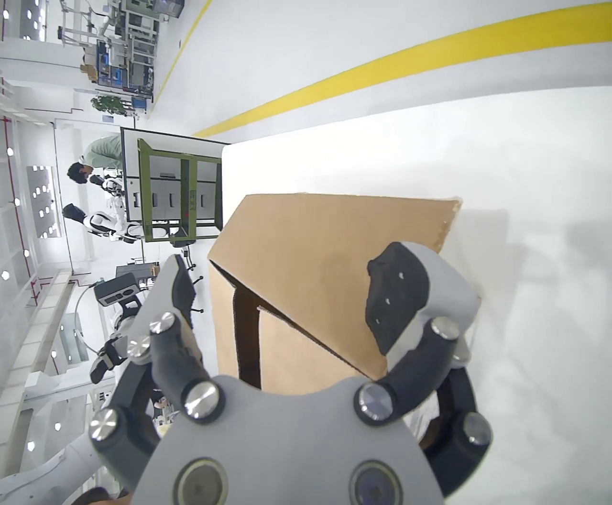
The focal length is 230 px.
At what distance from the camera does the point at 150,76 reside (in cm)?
455.3

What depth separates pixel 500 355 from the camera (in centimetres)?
19.2

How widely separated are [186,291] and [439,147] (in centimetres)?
25.1

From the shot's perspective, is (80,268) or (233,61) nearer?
(233,61)

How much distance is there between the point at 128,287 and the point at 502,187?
1.764 feet

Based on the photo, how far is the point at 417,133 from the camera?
9.14 inches

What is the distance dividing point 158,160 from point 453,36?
5.868ft

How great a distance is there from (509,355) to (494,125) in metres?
0.202

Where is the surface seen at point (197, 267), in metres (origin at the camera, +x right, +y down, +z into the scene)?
(-1.489, 0.372, 3.441)

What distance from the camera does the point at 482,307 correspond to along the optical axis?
0.659ft

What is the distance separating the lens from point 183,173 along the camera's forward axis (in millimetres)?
1731

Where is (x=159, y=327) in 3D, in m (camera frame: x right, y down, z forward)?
(-0.046, 0.029, 0.077)

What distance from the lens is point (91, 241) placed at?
200.33 inches

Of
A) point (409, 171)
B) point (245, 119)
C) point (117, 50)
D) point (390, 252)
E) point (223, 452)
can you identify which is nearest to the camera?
point (223, 452)

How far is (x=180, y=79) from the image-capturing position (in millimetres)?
3244

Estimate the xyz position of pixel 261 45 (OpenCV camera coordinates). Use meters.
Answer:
(-0.250, -1.445, 1.610)

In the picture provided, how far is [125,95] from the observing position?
4875mm

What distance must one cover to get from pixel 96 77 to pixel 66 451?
6.613 m

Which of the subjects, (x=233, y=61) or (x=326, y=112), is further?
(x=233, y=61)

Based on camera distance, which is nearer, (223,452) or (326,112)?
(223,452)

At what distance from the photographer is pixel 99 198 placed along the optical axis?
5.106 m

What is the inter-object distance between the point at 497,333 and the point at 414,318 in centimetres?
19.6

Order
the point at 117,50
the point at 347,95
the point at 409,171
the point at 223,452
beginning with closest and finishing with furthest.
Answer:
the point at 223,452 → the point at 409,171 → the point at 347,95 → the point at 117,50
